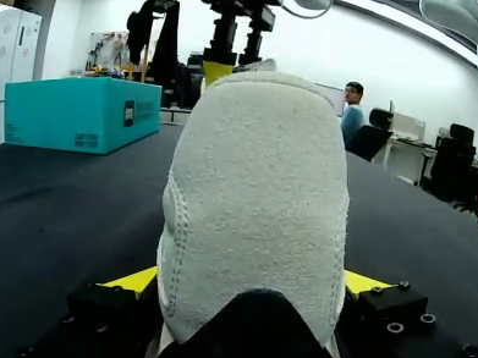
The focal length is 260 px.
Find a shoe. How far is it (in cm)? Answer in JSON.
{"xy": [252, 179], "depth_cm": 7.3}
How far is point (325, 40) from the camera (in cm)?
292.6
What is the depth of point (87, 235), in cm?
17.8
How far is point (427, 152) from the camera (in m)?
2.938
